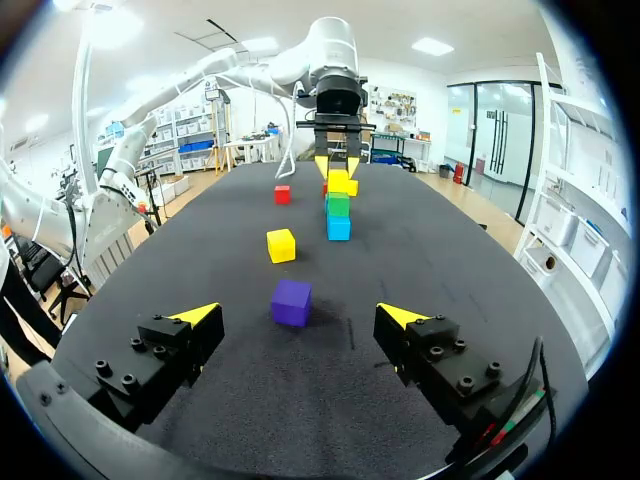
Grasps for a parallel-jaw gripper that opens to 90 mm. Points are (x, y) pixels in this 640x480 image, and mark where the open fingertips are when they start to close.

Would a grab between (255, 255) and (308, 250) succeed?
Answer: Yes

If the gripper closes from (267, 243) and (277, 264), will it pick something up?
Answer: Yes

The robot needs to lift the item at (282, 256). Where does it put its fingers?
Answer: [[261, 254], [300, 248]]

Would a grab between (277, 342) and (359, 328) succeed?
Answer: No

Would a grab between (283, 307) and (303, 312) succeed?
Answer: No

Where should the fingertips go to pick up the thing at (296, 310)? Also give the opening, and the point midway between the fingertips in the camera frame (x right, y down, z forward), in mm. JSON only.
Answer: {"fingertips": [[267, 304], [320, 314]], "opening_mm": 52, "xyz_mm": [-11, 72, 188]}

